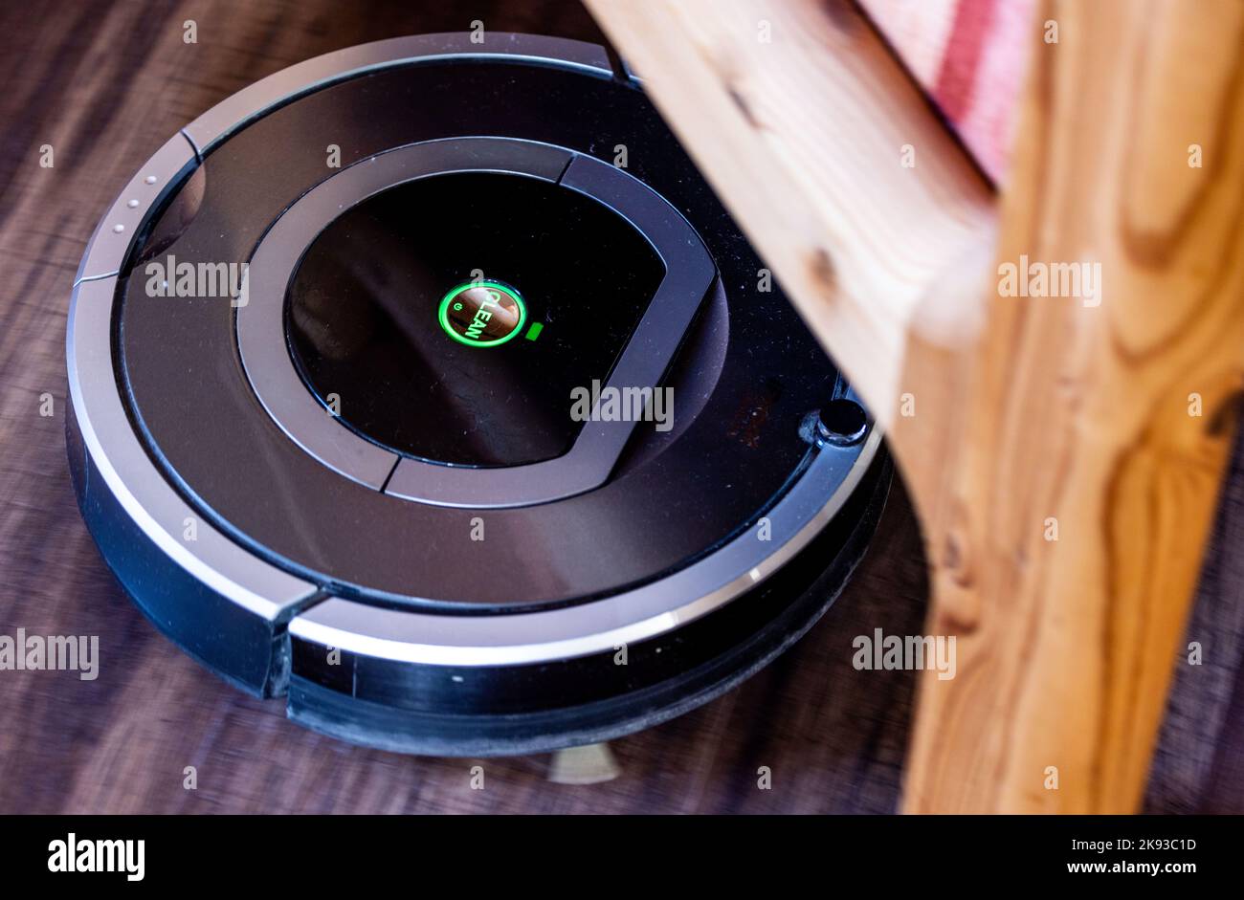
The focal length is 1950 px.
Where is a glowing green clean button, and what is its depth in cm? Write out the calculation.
Location: (483, 314)
Opposite edges: (440, 315), (526, 312)
Size in the image = sqrt((526 - 440)^2 + (315 - 312)^2) = 86 px
Physical size: about 3.8 cm
Depth = focal length * physical size / size in the image = 1950 * 3.8 / 86 = 86.2 cm
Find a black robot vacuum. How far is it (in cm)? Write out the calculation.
Location: (460, 406)
Opposite edges: (94, 245), (846, 575)
Size in the image = sqrt((846 - 94)^2 + (575 - 245)^2) = 821 px
Physical size: about 34.5 cm
Depth = focal length * physical size / size in the image = 1950 * 34.5 / 821 = 81.9 cm
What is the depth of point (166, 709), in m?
0.80
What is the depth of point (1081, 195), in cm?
49.6
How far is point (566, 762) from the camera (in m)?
0.79
